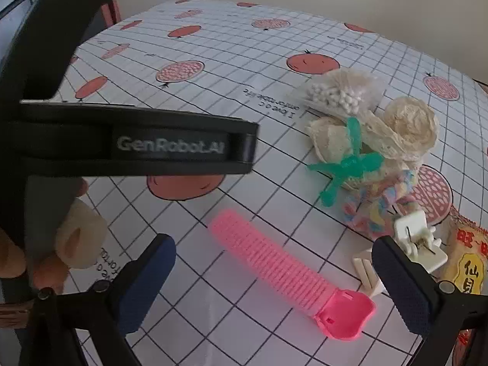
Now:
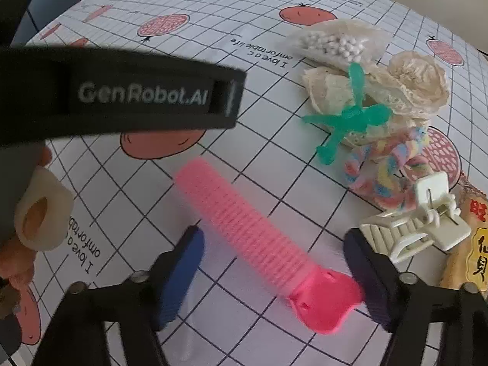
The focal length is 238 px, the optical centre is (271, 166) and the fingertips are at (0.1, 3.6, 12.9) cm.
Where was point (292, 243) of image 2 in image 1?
[312, 271]
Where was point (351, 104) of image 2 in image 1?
[350, 153]
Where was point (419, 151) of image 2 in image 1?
[409, 190]
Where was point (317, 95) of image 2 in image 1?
[320, 145]
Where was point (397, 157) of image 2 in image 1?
[386, 198]
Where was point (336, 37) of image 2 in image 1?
[337, 90]
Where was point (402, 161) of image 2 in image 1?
[391, 201]
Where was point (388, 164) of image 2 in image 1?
[379, 205]
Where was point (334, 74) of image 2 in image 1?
[335, 124]
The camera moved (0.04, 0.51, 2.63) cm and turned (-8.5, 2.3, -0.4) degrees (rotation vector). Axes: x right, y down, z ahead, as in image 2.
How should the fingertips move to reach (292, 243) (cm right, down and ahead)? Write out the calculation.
Same point in image 1: (312, 271)
Lens distortion: too large to triangulate
Depth by eye ≈ 10.1 cm
Right of the camera = (x - centre x) × depth / focal length = (292 - 271) × 10.1 / 238 = 0.9 cm
Down from the camera = (y - centre y) × depth / focal length = (243 - 166) × 10.1 / 238 = 3.3 cm
From the fingertips = (right, down, depth) - fingertips = (0.9, 3.3, 10.1) - (0.1, 3.6, 12.9) = (0.8, -0.3, -2.8) cm
If I closed now, would that point be between the fingertips? maybe
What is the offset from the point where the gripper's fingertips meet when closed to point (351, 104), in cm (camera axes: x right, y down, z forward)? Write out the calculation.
Same point in image 1: (350, 153)
Lens distortion: too large to triangulate
Depth by eye ≈ 14.2 cm
Right of the camera ≈ 5.1 cm
Down from the camera ≈ -4.0 cm
From the fingertips = (right, down, depth) - fingertips = (5.1, -4.0, 14.2) - (0.1, 3.6, 12.9) = (5.0, -7.6, 1.3) cm
If I closed now, would that point be between the fingertips? no
